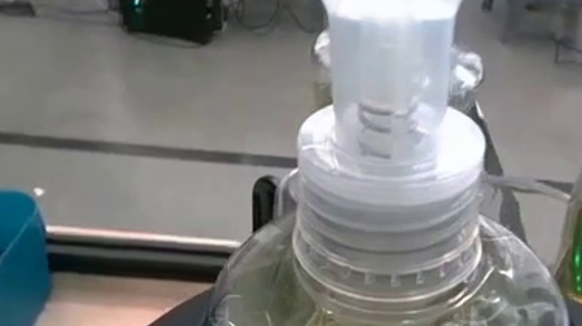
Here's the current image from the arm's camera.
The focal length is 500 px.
### The gripper tips — how far from the bottle at (390, 320)? Round it. Tell me briefly.
approx 0.03 m

